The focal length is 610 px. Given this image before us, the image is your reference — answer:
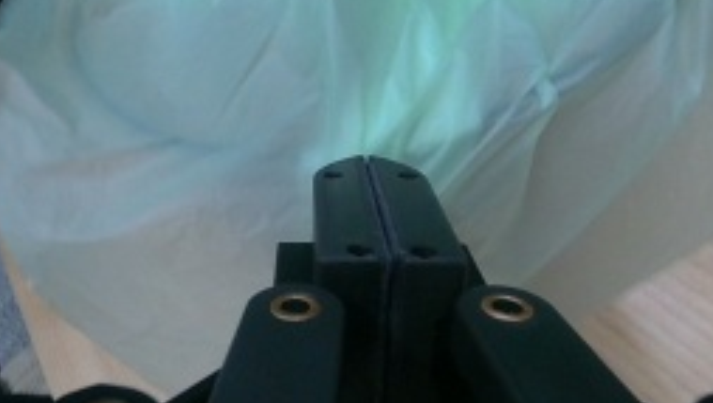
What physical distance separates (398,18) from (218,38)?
0.153ft

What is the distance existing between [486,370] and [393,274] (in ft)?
0.064

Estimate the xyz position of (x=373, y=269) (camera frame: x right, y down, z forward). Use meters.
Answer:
(0.002, 0.009, 0.081)

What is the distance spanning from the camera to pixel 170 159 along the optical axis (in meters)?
0.158

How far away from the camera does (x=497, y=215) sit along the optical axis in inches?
6.13

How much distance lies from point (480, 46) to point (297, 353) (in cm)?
10.0

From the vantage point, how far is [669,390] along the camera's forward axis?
22.8 centimetres

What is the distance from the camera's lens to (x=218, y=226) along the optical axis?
15.6 centimetres

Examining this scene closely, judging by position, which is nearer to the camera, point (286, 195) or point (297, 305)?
point (297, 305)

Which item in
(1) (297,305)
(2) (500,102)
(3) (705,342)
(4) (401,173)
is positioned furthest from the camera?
(3) (705,342)

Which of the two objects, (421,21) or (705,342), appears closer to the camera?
(421,21)

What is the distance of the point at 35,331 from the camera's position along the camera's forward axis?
0.296 m

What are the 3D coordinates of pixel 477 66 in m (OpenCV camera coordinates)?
(0.027, -0.031, 0.141)

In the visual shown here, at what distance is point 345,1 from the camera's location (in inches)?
5.95

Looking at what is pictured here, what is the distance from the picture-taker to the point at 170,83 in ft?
0.521

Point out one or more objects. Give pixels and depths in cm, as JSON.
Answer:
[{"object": "bag", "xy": [342, 26], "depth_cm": 15.1}]

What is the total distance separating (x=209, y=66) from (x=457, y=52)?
6.3 centimetres

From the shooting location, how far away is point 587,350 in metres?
0.068
